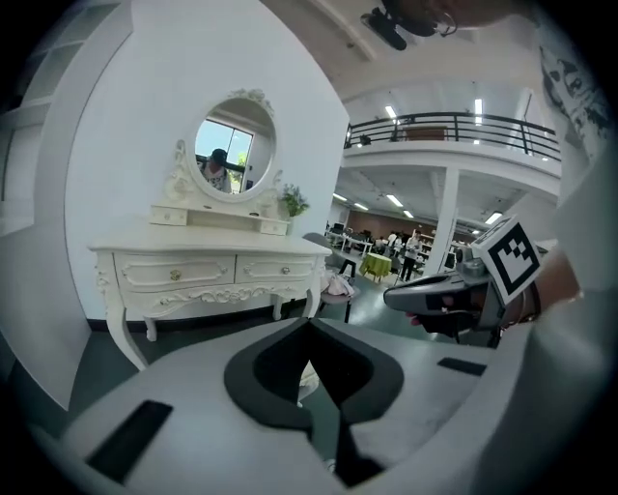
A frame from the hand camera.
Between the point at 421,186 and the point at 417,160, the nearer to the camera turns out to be the point at 417,160.
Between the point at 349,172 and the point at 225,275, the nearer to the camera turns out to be the point at 225,275.
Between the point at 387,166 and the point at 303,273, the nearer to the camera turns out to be the point at 303,273.
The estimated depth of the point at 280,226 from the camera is 2.8 feet.
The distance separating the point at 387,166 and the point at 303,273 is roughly 10.2 feet.
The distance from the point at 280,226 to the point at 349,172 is 11.4 feet.
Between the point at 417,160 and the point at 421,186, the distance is 4.5 feet.
